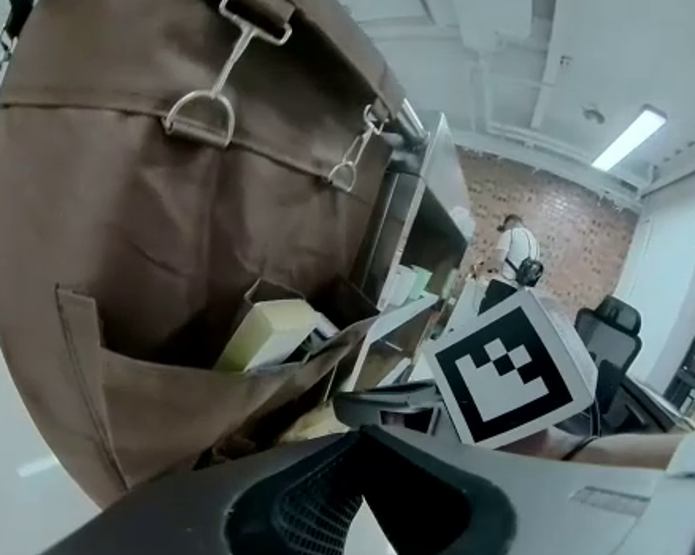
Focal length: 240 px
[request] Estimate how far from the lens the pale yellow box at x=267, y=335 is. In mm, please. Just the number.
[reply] 87
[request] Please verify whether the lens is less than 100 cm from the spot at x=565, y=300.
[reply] no
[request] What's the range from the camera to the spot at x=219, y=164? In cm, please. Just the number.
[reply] 10.3
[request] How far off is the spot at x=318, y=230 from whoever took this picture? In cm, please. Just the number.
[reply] 18.7
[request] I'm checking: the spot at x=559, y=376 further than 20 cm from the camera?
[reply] no
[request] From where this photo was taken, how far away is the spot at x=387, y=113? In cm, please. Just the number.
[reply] 15.4
